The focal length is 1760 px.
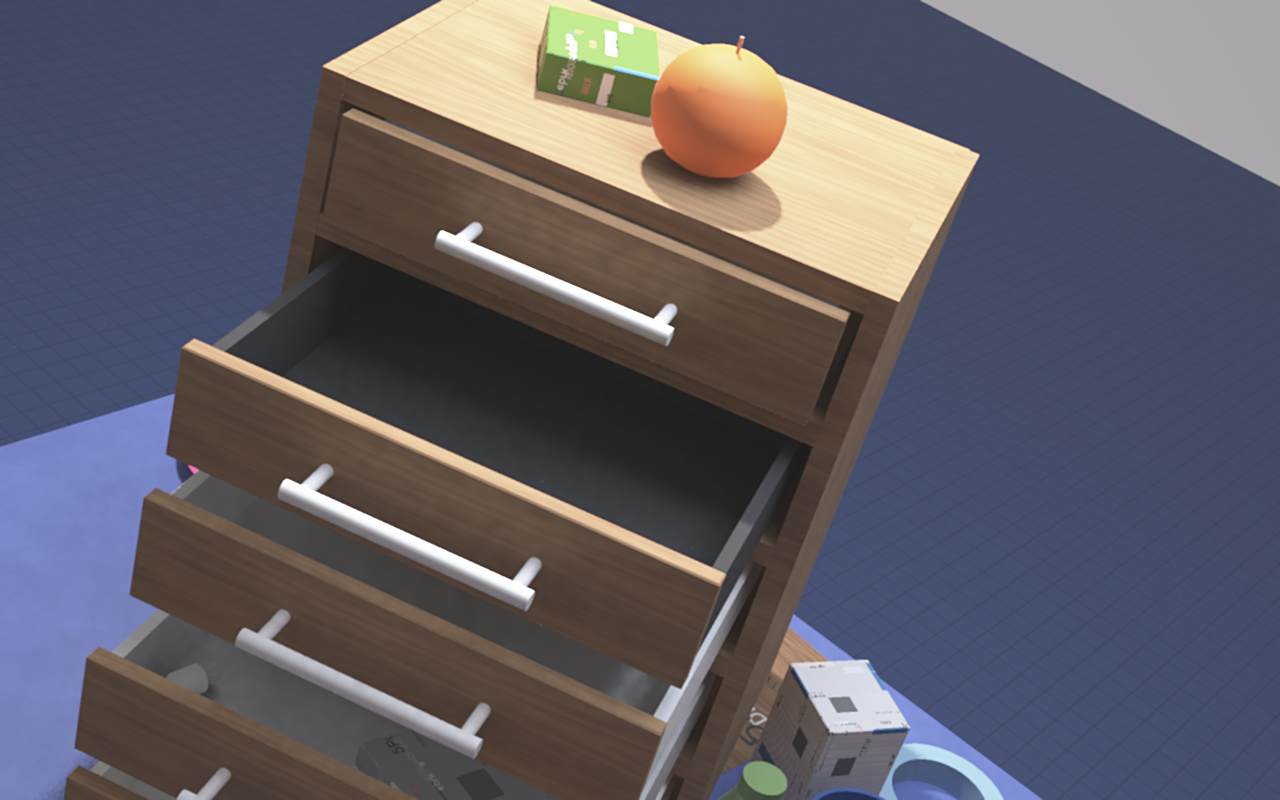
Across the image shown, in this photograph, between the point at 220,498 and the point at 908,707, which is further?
the point at 908,707

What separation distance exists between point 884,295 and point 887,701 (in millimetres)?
387

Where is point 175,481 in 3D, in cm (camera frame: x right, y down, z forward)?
(-38.0, 6.7, 144.0)

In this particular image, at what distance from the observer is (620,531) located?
0.913m

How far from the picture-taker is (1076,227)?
15.673 feet

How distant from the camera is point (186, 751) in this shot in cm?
100.1

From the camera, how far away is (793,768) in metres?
1.247

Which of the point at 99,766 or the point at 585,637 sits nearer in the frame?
the point at 585,637

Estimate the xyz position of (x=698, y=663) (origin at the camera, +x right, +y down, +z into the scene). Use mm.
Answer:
(34, 151, 1008)

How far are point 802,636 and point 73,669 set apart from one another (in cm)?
59.3

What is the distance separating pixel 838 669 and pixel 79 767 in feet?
1.716

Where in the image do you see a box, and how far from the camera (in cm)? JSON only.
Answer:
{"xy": [832, 729], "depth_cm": 120.5}

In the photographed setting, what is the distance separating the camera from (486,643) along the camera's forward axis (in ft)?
3.127

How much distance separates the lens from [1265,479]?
151.42 inches

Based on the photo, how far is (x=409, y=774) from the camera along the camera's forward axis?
3.434 feet

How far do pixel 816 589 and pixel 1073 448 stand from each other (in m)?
0.937

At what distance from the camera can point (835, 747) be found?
1214 mm

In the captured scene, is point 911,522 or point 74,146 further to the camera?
point 74,146
